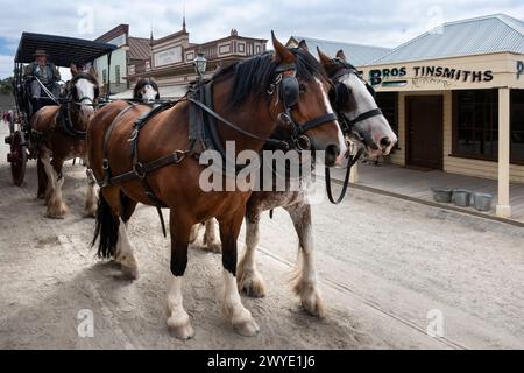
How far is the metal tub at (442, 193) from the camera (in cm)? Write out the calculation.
Opposite edges: (432, 194), (452, 194)
True size ≈ 35.6 cm
Size in pixels = 452 - 432 = 20 px
Focal length ≈ 460 px
Distance = focal length * true size / size in pixels = 460 * 35.6 / 20 = 818.8 cm
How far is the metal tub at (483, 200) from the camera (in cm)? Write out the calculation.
Opposite edges: (473, 201), (492, 201)
True size ≈ 32.4 cm
Size in pixels = 492 - 473 = 19 px
Distance = focal length * true size / size in pixels = 460 * 32.4 / 19 = 784.4 cm
